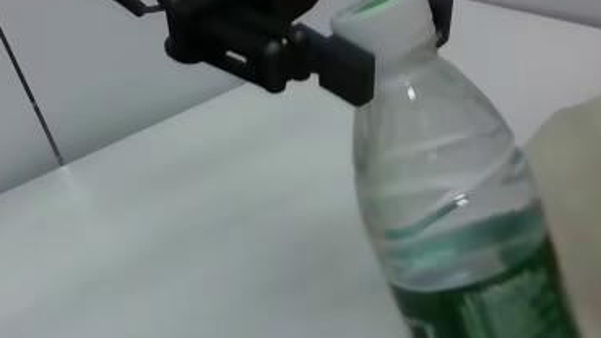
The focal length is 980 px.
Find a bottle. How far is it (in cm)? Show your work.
Pixel: (450, 207)
Edges: (377, 253), (537, 200)
Span in pixels = √((537 - 377)² + (253 - 200)²) = 169 px
Actual span ≈ 5.7 cm
Depth = focal length × actual span / span in pixels = 980 × 5.7 / 169 = 33.1 cm
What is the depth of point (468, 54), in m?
0.802
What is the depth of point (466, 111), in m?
0.330
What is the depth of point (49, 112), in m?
0.903
